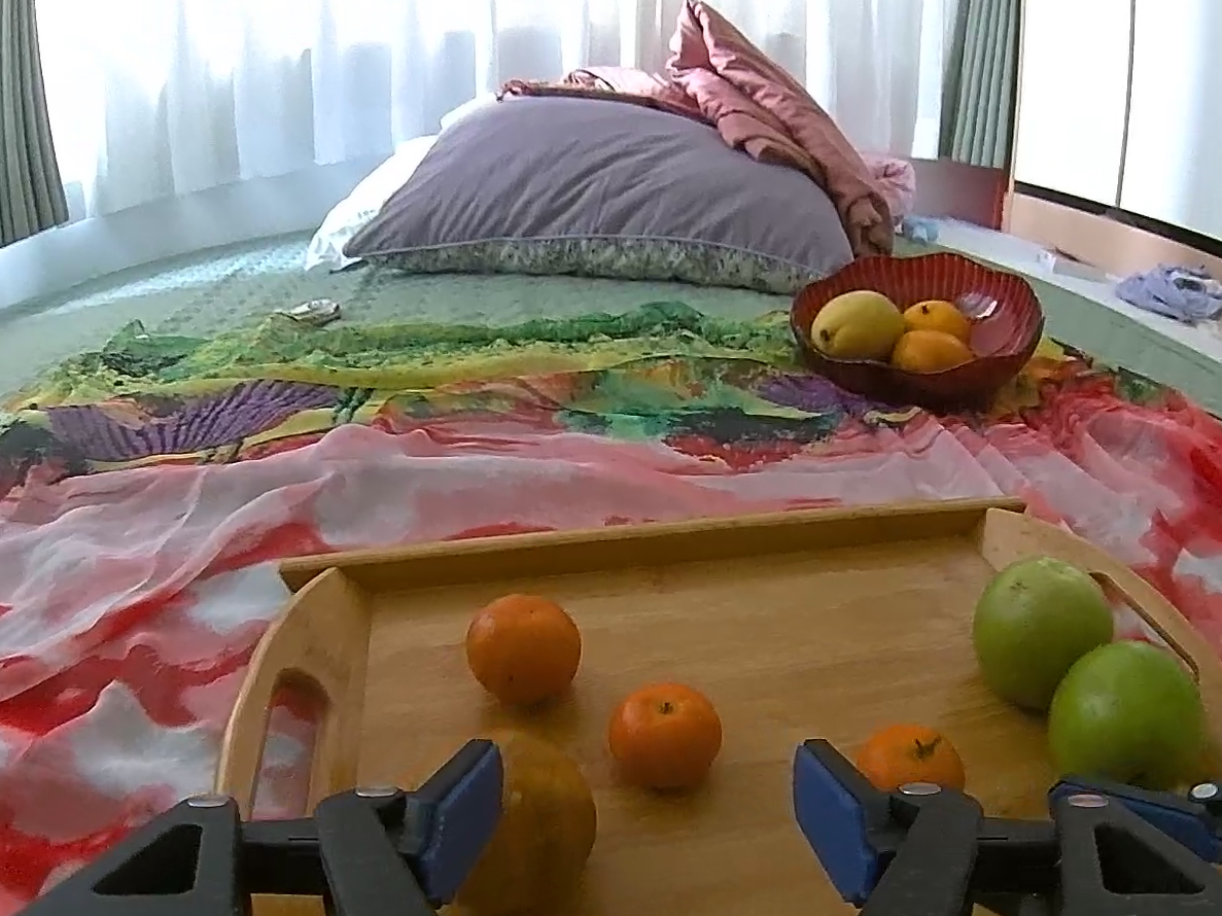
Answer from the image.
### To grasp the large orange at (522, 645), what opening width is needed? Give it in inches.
1.6 inches.

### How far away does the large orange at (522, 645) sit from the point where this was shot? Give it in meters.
0.260 meters.

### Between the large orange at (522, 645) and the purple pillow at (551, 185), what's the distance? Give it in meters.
0.824 meters.

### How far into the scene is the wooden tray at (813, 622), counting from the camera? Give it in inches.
12.7 inches.

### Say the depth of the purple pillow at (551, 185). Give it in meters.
0.896 meters.

